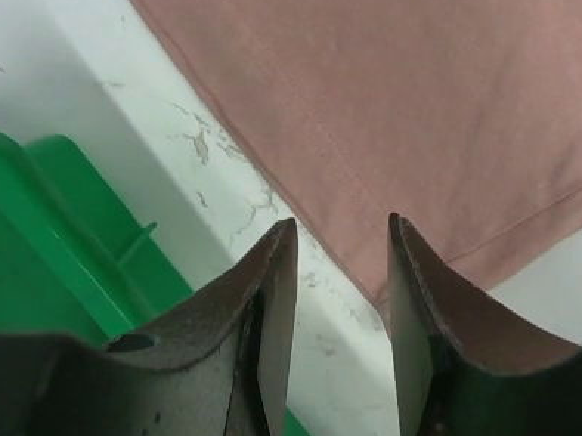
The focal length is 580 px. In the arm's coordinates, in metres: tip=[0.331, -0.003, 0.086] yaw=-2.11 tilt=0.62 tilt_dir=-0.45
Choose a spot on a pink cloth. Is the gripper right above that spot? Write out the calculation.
Pink cloth: at (477, 19)
Spot straight below the gripper: (356, 157)
Gap right in the image ≈ 0.043 m
Gap up in the image ≈ 0.051 m
Image right, in the arm's axes = (cos(yaw), sin(yaw)) = (cos(-2.11), sin(-2.11)) = (-0.513, -0.858)
Image up, in the arm's axes = (-sin(yaw), cos(yaw)) = (0.858, -0.513)
Move = gap right · image right + gap up · image up = 0.043 · (-0.513, -0.858) + 0.051 · (0.858, -0.513) = (0.022, -0.063) m
Target = tip + move = (0.331, -0.003) + (0.022, -0.063) = (0.353, -0.066) m
Distance to move = √(0.022² + (-0.063)²) = 0.067 m
Lined up (within 0.02 m)? 0.067 ≥ 0.02, so no
